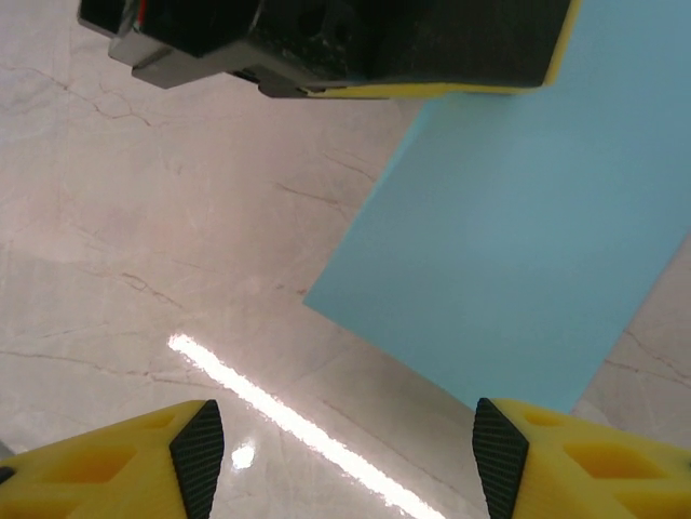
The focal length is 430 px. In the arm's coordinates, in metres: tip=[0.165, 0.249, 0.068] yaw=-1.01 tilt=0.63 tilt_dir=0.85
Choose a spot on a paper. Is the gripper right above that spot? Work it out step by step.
Paper: at (522, 226)
Going straight down, the gripper lands at: (382, 381)
Offset right in the picture ≈ 0.051 m
Offset up in the picture ≈ 0.053 m
Picture right, in the arm's axes = (cos(yaw), sin(yaw)) = (cos(-1.01), sin(-1.01)) = (0.532, -0.847)
Picture up, in the arm's axes = (-sin(yaw), cos(yaw)) = (0.847, 0.532)
Move = offset right * picture right + offset up * picture up = 0.051 * (0.532, -0.847) + 0.053 * (0.847, 0.532) = (0.072, -0.015) m
Target = tip + move = (0.165, 0.249) + (0.072, -0.015) = (0.237, 0.234) m
Length of the move = sqrt(0.072^2 + (-0.015)^2) = 0.074 m
Lined up (within 0.02 m)? 0.074 >= 0.02, so no
